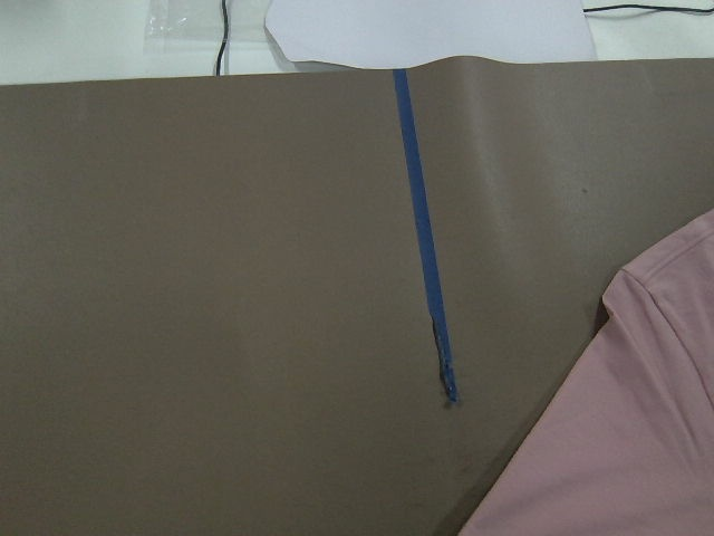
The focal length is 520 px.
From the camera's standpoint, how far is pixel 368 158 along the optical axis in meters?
0.373

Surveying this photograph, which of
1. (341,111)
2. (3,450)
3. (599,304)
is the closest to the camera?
(3,450)

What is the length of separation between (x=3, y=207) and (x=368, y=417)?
0.276 metres

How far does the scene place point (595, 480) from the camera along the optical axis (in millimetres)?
304

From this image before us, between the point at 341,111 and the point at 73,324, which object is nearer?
the point at 73,324

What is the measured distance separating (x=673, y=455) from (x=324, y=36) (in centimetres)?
47.5

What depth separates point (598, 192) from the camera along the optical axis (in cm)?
37.4

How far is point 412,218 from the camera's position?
0.358m

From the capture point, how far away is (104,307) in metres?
0.324

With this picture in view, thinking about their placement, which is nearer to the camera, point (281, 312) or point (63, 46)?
point (281, 312)

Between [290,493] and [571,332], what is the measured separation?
7.92 inches

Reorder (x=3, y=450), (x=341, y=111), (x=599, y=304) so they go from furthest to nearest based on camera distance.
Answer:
(x=341, y=111) → (x=599, y=304) → (x=3, y=450)

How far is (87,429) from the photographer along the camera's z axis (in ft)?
0.978

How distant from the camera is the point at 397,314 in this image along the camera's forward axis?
33.3cm

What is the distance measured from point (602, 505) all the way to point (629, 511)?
1.6 centimetres

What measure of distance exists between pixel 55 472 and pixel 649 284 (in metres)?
0.386

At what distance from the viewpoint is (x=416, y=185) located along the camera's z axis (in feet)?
1.204

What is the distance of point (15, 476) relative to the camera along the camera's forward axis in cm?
28.7

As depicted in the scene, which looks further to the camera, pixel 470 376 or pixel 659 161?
pixel 659 161

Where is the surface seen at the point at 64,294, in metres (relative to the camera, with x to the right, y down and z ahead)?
(-0.184, 0.015, 0.325)

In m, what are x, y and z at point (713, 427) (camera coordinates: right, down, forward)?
(0.221, 0.097, 0.320)

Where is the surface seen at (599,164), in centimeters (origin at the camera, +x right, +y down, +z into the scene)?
(17.9, -7.9, 38.3)

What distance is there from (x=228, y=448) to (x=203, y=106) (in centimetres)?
24.0
